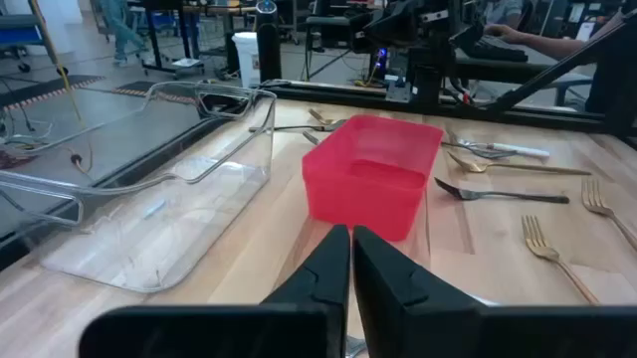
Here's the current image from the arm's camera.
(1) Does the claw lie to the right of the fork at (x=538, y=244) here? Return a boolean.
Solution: False
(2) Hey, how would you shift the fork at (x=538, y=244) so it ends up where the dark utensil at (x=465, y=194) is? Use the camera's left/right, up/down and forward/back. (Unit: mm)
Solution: Left 42 mm / up 48 mm / forward 79 mm
